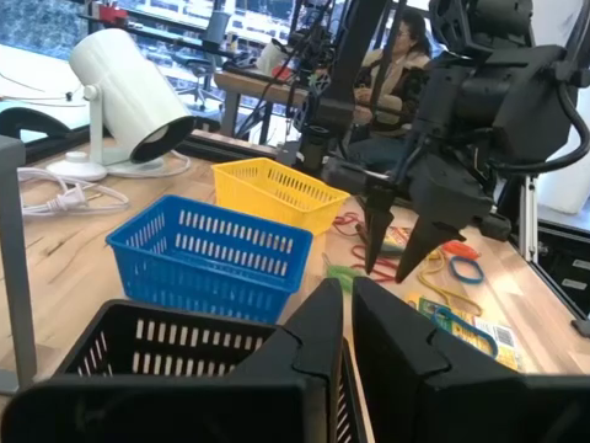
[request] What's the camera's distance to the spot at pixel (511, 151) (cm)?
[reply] 26.9 cm
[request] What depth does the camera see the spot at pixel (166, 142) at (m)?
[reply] 0.591 m
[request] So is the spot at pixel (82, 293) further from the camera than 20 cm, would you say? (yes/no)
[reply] yes
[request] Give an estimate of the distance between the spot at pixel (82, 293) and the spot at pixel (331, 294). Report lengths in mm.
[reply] 307 mm
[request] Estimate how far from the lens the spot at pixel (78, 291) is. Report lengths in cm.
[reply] 33.4 cm
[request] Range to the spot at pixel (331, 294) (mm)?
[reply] 91 mm
